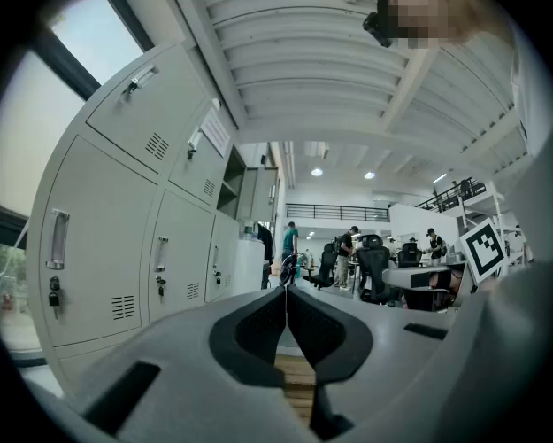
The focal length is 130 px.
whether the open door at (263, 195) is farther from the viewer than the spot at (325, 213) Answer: no
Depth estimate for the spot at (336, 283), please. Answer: 3.43 m
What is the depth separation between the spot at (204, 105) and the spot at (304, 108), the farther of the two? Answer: 0.92 m
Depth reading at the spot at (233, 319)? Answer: 0.06 m
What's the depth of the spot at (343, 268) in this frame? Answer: 3.41 m
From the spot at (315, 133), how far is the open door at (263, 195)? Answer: 1.22 m
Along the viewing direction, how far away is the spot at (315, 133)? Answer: 1.46 m
